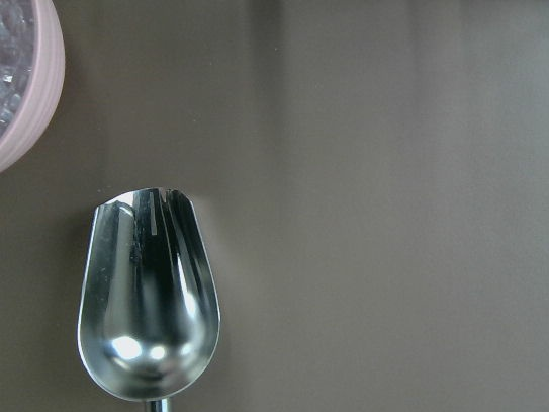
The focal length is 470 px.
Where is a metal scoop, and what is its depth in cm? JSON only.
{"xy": [149, 316], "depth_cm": 34.3}
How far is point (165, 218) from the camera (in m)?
0.355
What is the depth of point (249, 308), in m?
0.374
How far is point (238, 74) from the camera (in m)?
0.368
